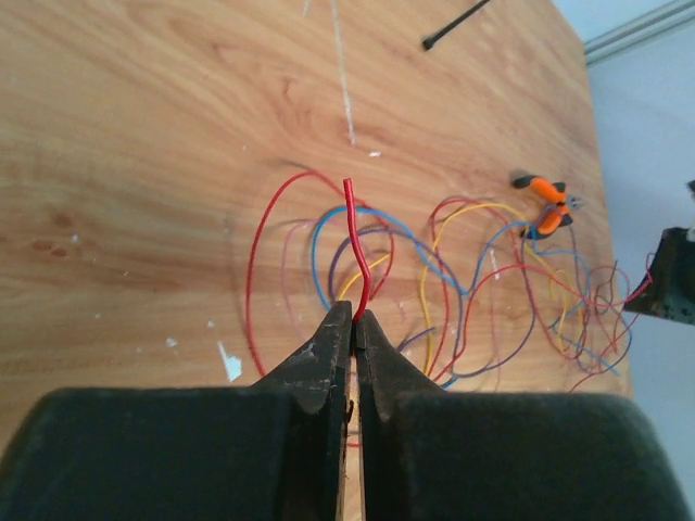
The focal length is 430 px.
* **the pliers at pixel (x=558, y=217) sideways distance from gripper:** right by 20.8 cm
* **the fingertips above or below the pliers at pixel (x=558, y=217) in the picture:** below
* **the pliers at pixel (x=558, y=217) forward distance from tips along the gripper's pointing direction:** 24.2 cm
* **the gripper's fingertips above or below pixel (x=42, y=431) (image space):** above
